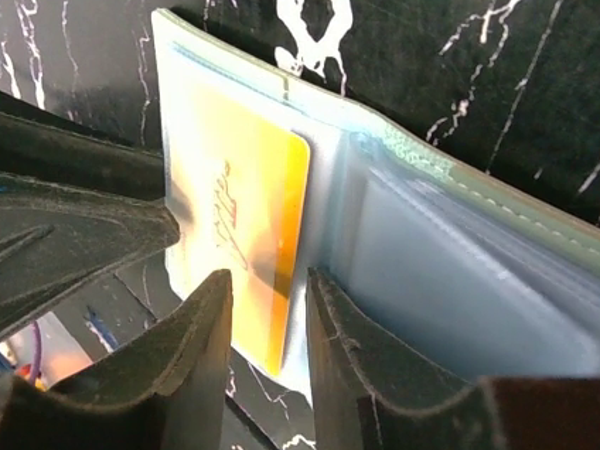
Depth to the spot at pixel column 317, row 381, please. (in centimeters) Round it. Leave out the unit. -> 12
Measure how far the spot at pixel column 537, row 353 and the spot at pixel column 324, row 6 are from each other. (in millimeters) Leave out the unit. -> 81
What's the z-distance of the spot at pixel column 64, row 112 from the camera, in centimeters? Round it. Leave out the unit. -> 24
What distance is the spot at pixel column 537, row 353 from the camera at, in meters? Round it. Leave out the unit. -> 0.11
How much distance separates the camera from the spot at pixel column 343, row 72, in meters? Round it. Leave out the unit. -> 0.12
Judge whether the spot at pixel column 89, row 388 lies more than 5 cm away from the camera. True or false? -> true
